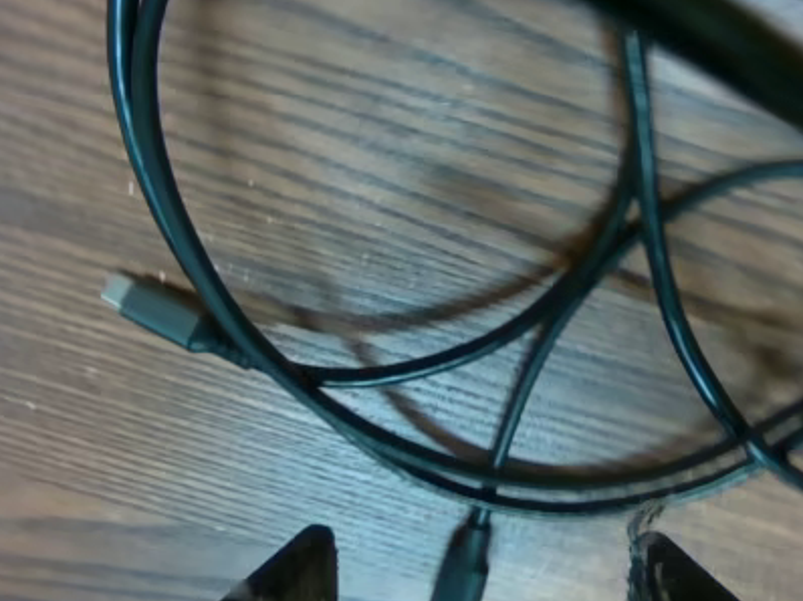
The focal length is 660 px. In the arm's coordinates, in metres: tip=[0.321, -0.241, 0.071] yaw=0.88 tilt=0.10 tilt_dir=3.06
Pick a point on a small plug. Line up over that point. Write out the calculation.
Small plug: pixel (463, 571)
Spot straight below the gripper: (504, 351)
Error right in the image ≈ -0.011 m
Error up in the image ≈ -0.067 m
Image right, in the arm's axes = (cos(yaw), sin(yaw)) = (cos(0.88), sin(0.88)) = (0.637, 0.771)
Image up, in the arm's axes = (-sin(yaw), cos(yaw)) = (-0.771, 0.637)
Move = error right * image right + error up * image up = -0.011 * (0.637, 0.771) + (-0.067) * (-0.771, 0.637) = (0.045, -0.051) m
Target = tip + move = (0.321, -0.241) + (0.045, -0.051) = (0.366, -0.292) m
Distance to move = sqrt(0.045^2 + (-0.051)^2) = 0.068 m
Already lined up (within 0.02 m)? 0.068 >= 0.02, so no
